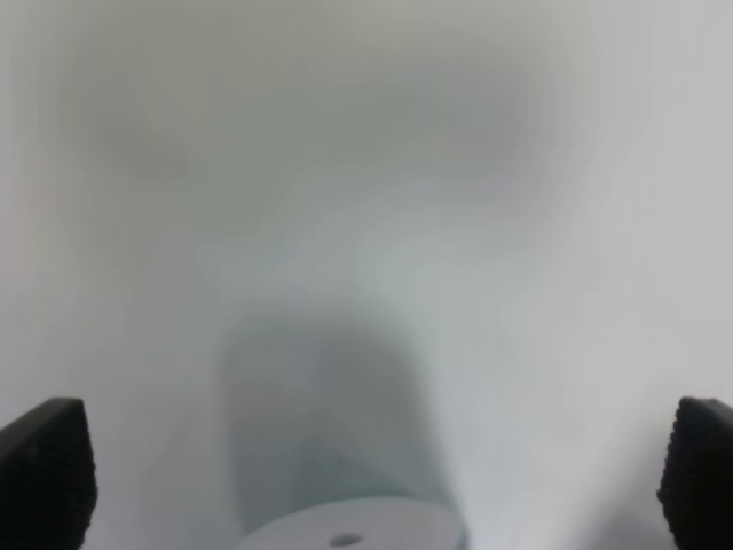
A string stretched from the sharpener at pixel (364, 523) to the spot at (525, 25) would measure 16.2 cm.
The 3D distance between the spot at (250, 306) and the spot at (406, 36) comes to 9.7 cm.
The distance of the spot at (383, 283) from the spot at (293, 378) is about 4.2 cm.
